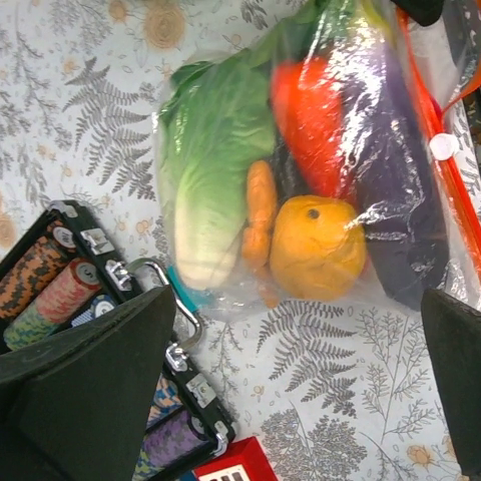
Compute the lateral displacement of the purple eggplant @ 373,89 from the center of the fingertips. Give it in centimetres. Right: 3.9 centimetres.
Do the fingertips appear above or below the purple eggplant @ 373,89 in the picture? Below.
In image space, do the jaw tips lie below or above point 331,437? Above.
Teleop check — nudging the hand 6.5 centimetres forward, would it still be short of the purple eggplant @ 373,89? Yes.
